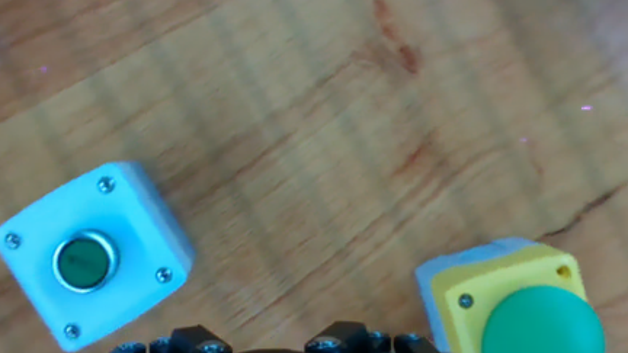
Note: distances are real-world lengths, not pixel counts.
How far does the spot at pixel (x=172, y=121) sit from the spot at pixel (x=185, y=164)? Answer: 2.7 cm.
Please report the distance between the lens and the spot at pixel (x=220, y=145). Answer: 39.1 cm.
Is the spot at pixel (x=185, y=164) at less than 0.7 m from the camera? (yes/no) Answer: Yes.
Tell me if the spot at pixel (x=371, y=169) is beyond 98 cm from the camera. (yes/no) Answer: No.
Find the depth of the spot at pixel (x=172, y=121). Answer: 38.9 cm.
